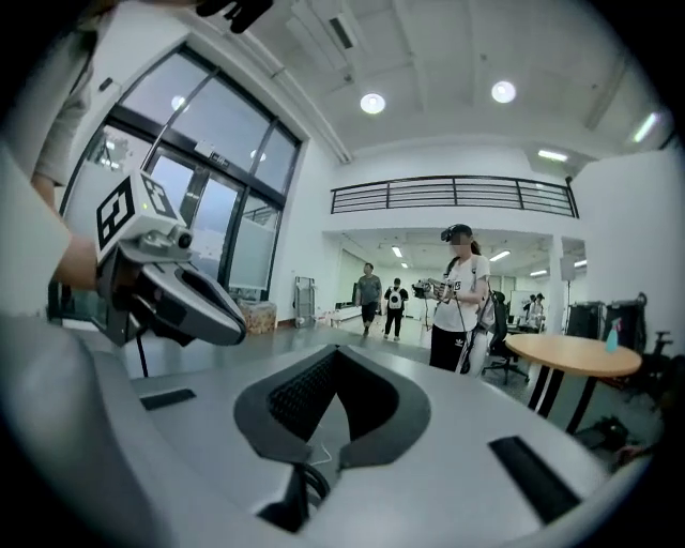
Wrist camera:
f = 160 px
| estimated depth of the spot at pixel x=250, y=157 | 2.62m |
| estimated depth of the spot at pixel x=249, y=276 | 2.97m |
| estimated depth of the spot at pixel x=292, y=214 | 3.31m |
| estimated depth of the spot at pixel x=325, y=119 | 3.33m |
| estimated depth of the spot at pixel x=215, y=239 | 2.28m |
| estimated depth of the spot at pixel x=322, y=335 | 2.88m |
